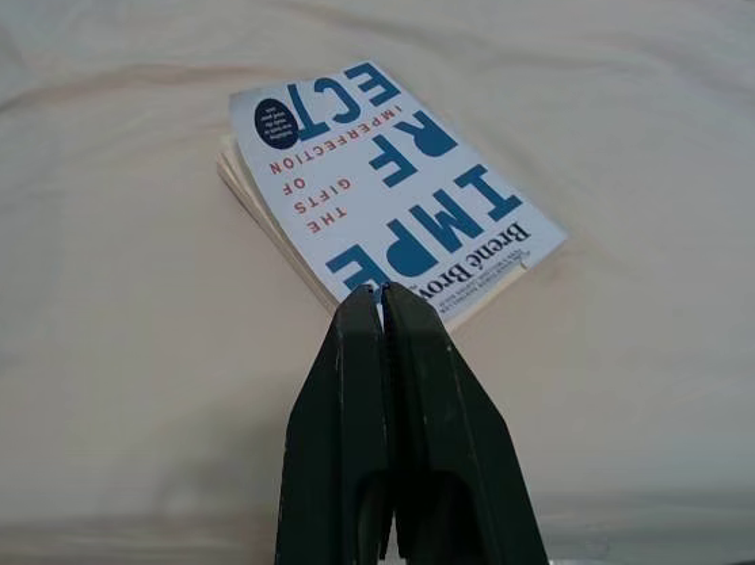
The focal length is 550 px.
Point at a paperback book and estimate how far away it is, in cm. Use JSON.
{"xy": [386, 193], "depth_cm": 34.9}
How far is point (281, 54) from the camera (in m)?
0.451
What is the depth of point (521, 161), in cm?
36.9
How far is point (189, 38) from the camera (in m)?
0.474
